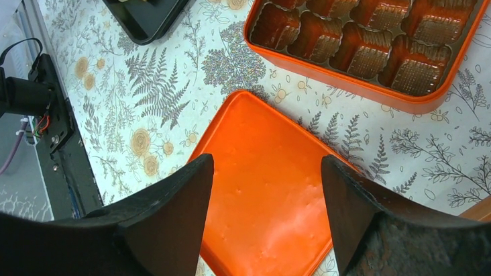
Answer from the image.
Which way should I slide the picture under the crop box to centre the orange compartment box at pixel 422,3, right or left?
Left

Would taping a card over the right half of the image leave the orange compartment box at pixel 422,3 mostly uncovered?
No

